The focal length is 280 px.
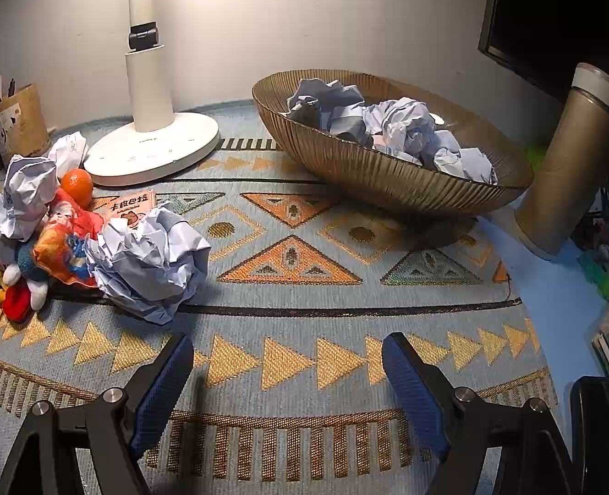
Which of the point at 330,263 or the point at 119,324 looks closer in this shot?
the point at 119,324

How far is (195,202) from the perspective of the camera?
0.701 ft

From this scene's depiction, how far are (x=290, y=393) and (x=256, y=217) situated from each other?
128 millimetres

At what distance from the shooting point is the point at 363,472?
3.76 inches

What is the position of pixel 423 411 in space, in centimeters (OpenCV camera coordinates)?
(3.8, 5.1, 7.2)

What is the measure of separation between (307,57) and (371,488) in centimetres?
41.0

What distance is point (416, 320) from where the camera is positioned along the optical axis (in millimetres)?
158

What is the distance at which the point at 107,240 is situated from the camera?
11.1 centimetres

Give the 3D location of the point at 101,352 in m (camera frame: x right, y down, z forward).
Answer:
(-0.111, 0.057, 0.118)

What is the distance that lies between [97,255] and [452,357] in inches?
7.77

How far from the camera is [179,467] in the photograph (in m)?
0.087

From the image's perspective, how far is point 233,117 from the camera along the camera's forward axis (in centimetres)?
33.6

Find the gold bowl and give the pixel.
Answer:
(374, 174)

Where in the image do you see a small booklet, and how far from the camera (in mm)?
(130, 208), 172 mm

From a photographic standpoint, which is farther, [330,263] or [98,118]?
[98,118]

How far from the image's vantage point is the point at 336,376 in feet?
0.427

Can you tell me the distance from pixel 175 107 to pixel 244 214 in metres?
0.251

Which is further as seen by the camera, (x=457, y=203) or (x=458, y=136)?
(x=458, y=136)

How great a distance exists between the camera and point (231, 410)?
11.2cm

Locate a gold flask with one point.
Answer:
[571,164]
